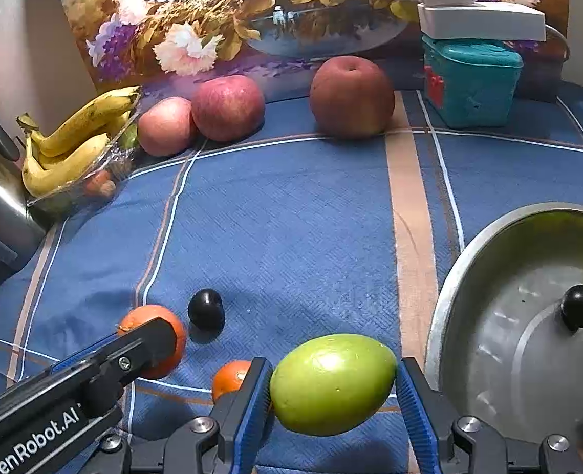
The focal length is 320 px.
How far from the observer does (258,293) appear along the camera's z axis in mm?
212

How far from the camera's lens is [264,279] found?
0.22 m

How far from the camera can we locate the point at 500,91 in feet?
0.72

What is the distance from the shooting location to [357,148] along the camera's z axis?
270 mm

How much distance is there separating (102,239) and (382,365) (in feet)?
1.04

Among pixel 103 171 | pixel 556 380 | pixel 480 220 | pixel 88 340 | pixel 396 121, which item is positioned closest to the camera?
pixel 556 380

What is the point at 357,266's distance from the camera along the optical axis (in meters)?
0.20

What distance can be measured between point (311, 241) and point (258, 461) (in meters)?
0.15

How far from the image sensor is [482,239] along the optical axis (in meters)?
0.16

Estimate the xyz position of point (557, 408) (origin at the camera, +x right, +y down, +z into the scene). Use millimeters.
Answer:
(161, 99, 117)

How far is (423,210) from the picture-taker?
0.21 m

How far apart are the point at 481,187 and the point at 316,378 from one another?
0.20 m

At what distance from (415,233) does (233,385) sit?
15.3 cm

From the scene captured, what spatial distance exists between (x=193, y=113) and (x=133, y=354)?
277mm

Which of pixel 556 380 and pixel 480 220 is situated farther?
pixel 480 220

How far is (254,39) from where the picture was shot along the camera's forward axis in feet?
0.99

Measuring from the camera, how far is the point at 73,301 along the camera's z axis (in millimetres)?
265

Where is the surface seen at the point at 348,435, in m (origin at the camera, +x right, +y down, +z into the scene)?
(0.030, 0.110, 0.147)

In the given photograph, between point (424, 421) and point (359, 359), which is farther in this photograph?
point (359, 359)

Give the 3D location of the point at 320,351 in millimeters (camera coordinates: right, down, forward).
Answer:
(10, 41, 108)

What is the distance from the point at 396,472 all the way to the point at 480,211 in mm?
188

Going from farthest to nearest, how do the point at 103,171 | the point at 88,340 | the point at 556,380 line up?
the point at 103,171
the point at 88,340
the point at 556,380
